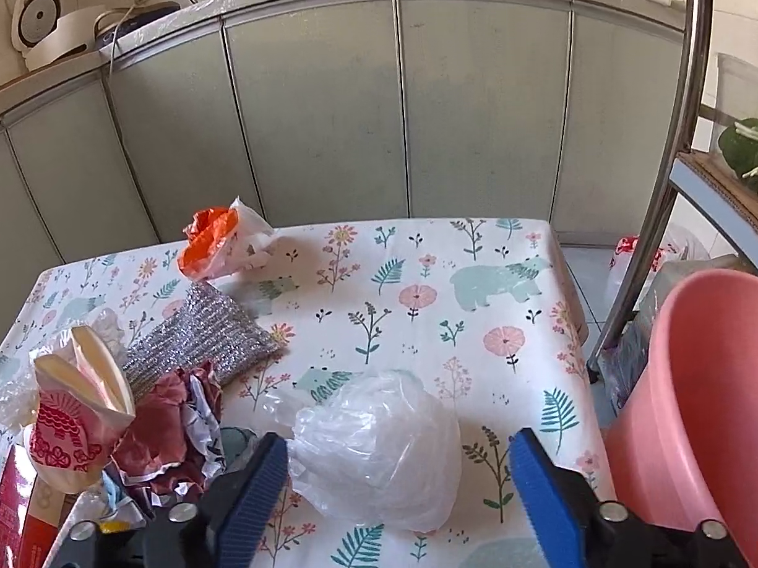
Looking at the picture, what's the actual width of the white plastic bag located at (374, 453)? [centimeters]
Best guess: 5.9cm.

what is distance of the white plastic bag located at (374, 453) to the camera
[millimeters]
Its depth is about 116mm.

